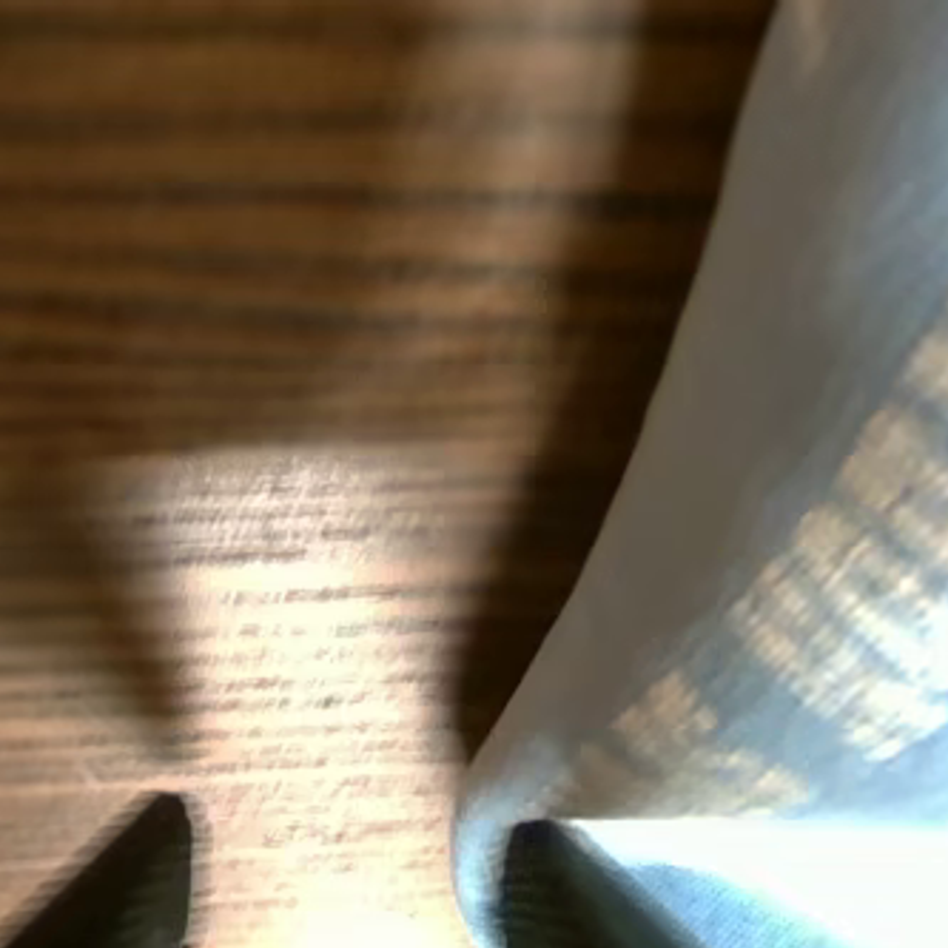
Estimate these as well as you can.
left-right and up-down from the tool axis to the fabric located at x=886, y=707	right by 5.5 centimetres, up by 1.3 centimetres
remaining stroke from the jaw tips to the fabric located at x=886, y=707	0.5 centimetres
